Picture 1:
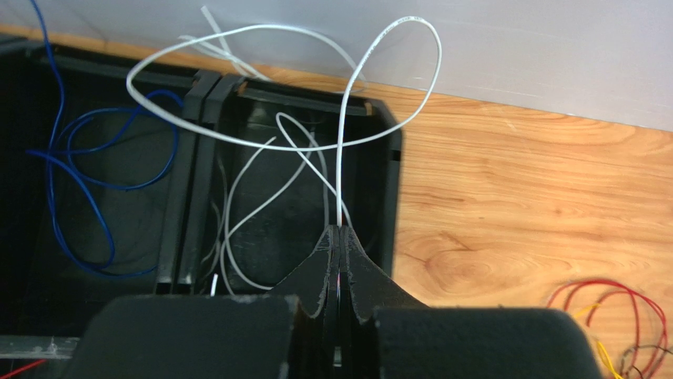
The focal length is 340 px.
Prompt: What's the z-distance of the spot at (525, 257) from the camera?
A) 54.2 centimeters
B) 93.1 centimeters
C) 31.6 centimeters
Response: C

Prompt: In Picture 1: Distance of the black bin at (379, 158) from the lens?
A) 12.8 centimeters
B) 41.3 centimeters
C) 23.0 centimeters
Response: C

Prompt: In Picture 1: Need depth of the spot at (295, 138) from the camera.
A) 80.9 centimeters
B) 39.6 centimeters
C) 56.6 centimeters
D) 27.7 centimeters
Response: D

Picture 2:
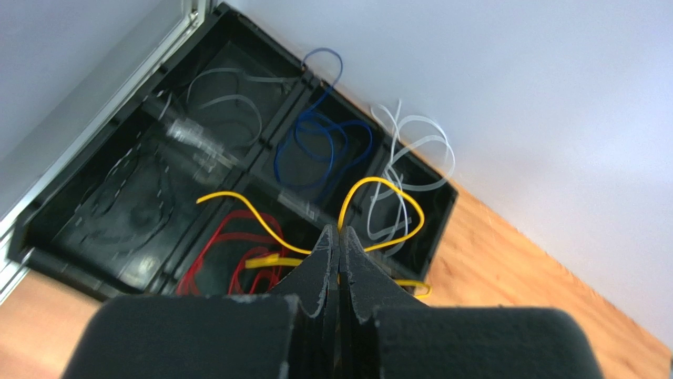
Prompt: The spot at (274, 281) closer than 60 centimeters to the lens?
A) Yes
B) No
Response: A

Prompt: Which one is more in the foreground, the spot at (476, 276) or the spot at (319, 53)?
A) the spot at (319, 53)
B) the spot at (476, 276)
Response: A

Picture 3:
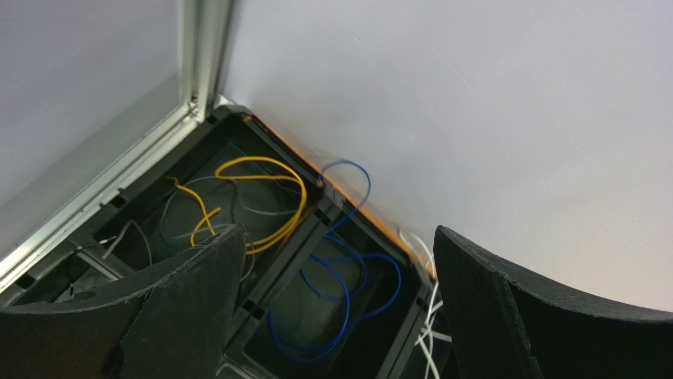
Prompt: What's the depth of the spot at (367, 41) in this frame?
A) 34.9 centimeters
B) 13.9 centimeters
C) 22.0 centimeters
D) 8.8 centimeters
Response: C

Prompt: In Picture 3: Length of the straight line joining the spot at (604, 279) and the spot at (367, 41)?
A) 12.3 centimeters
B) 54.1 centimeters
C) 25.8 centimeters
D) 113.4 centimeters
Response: C

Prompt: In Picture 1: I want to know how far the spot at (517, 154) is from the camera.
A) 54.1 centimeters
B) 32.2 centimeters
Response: B

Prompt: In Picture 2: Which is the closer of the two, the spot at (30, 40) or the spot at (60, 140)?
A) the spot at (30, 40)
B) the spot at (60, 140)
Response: A

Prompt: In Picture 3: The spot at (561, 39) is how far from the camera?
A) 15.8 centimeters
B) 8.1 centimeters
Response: A

